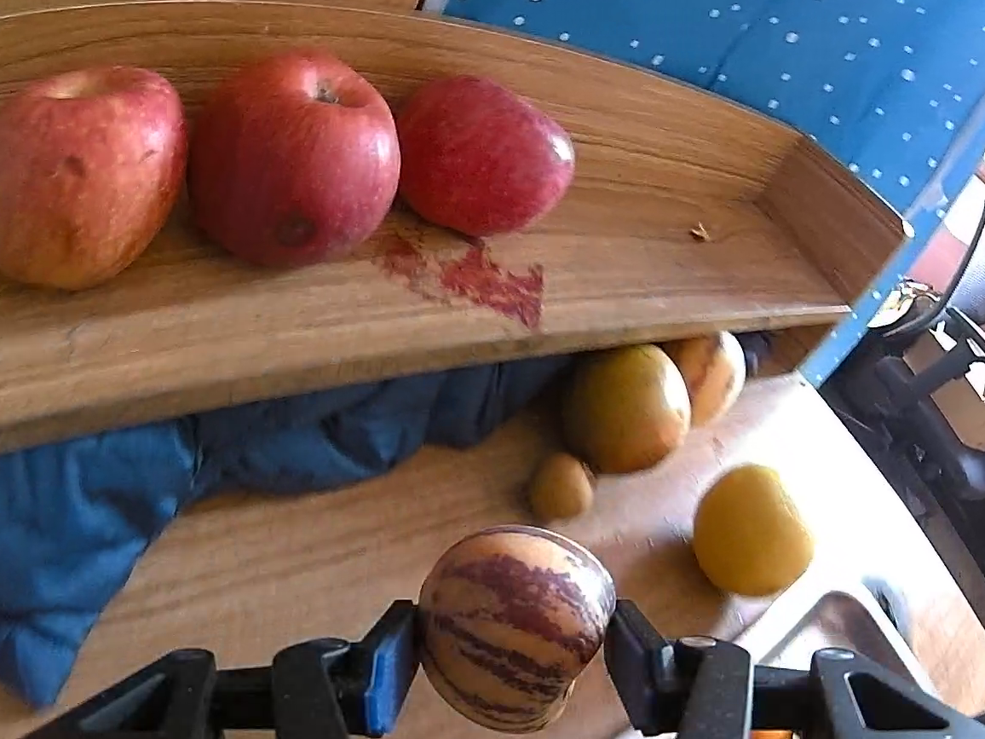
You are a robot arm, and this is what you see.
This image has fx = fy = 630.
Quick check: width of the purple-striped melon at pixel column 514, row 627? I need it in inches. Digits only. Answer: 1.6
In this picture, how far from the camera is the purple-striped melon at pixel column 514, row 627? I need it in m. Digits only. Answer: 0.124
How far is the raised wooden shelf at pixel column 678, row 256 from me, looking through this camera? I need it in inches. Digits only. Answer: 11.8
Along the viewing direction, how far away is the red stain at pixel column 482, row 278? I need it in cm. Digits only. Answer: 22.2
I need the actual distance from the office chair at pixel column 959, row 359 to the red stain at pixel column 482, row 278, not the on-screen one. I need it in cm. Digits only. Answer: 142.6
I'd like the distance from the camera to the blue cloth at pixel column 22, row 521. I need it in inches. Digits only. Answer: 5.1
